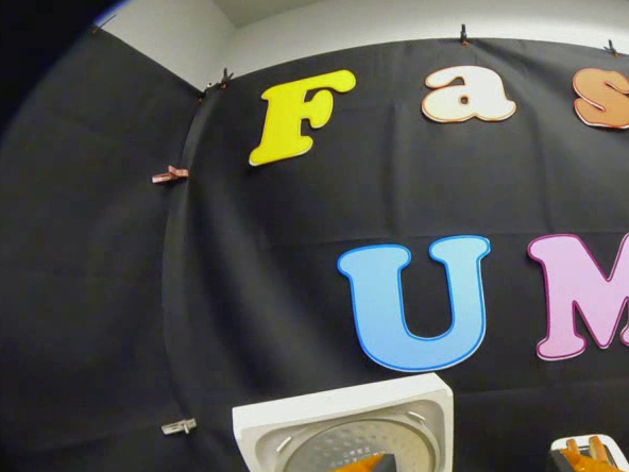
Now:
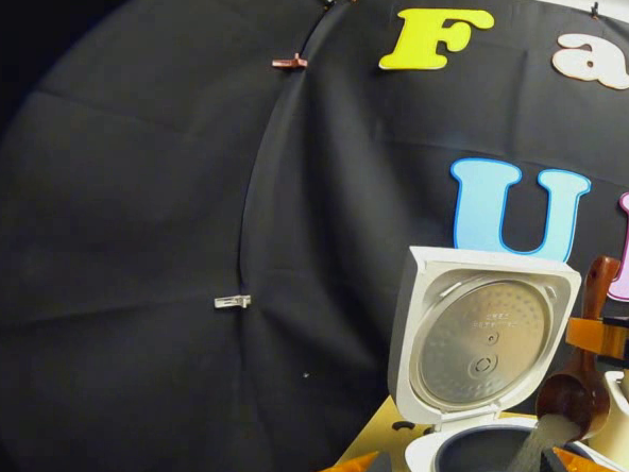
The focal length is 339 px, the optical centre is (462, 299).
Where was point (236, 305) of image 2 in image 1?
[182, 430]
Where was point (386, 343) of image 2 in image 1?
hidden
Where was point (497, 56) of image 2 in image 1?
[364, 121]
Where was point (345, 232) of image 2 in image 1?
[256, 348]
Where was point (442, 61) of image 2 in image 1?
[308, 142]
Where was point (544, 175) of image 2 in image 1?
[435, 248]
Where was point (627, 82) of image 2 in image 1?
[509, 109]
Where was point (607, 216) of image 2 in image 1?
[517, 273]
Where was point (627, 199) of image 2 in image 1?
[536, 247]
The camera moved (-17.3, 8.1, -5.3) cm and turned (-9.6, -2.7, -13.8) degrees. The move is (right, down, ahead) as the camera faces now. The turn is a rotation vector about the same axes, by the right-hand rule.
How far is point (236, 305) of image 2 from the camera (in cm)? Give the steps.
Same point in image 1: (182, 430)
Lens distortion: too large to triangulate
Depth ≈ 70.6 cm
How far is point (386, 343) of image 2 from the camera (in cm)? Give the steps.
Same point in image 1: hidden, so can't triangulate
Depth ≈ 79.3 cm
